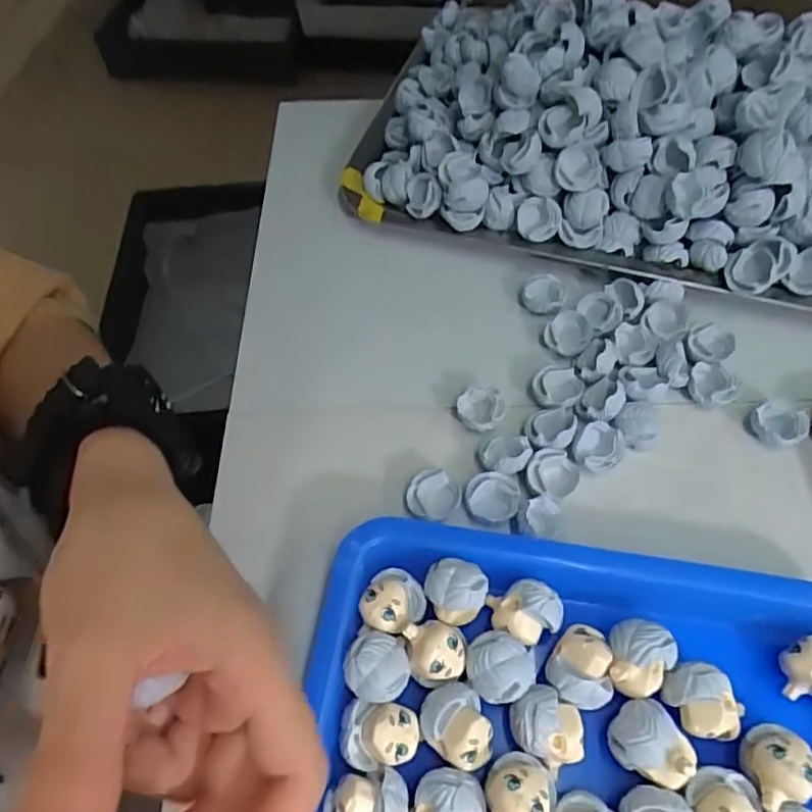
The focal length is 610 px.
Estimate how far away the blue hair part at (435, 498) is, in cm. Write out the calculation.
Opposite edges: (404, 495), (460, 495)
Actual size: about 2.6 cm
Size in the image = 460 - 404 = 56 px
Distance from the camera = focal length * actual size / size in the image = 610 * 2.6 / 56 = 28.3 cm
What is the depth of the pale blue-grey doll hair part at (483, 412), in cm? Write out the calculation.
Opposite edges: (453, 409), (506, 409)
Actual size: about 2.6 cm
Size in the image = 506 - 453 = 53 px
Distance from the camera = focal length * actual size / size in the image = 610 * 2.6 / 53 = 29.9 cm
